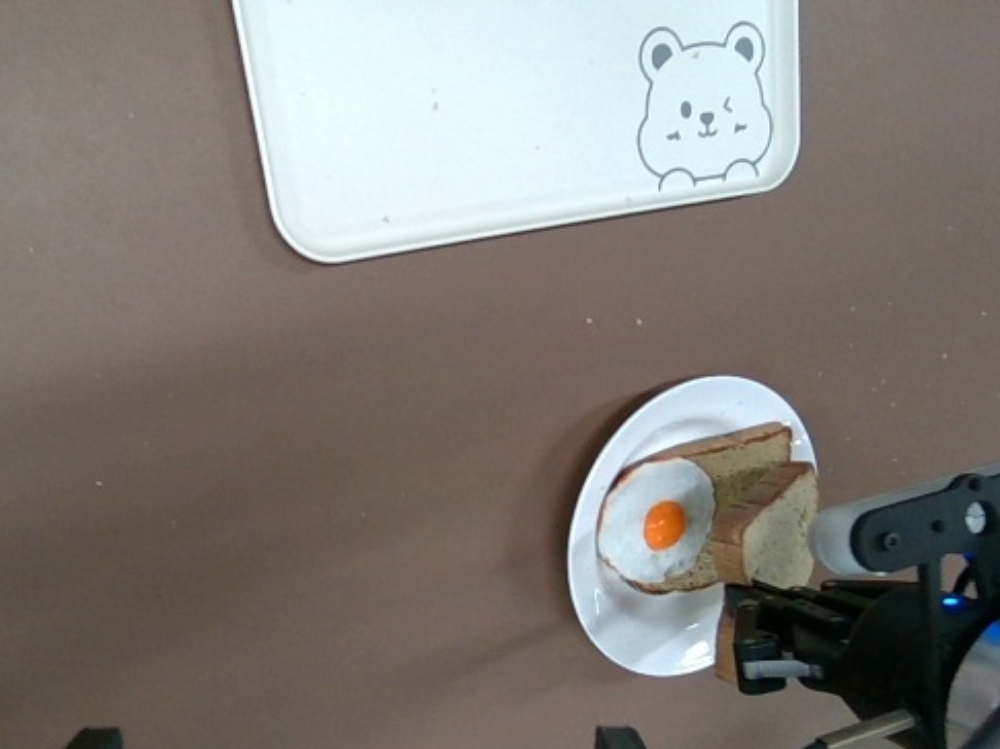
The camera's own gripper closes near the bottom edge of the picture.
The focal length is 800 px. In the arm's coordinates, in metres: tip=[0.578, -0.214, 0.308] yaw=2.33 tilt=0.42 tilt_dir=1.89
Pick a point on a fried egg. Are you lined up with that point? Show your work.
Fried egg: at (655, 525)
Where the gripper would land: (185, 426)
Gap right in the picture ≈ 0.305 m
Gap up in the picture ≈ -0.100 m
Picture right, in the arm's axes = (cos(yaw), sin(yaw)) = (cos(2.33), sin(2.33)) = (-0.688, 0.725)
Picture up, in the arm's axes = (-sin(yaw), cos(yaw)) = (-0.725, -0.688)
Move = gap right * picture right + gap up * picture up = 0.305 * (-0.688, 0.725) + (-0.100) * (-0.725, -0.688) = (-0.137, 0.290) m
New position = tip + move = (0.578, -0.214) + (-0.137, 0.290) = (0.441, 0.076) m
Length of the move = sqrt((-0.137)^2 + 0.290^2) = 0.321 m
Lined up (within 0.02 m)? 0.321 >= 0.02, so no
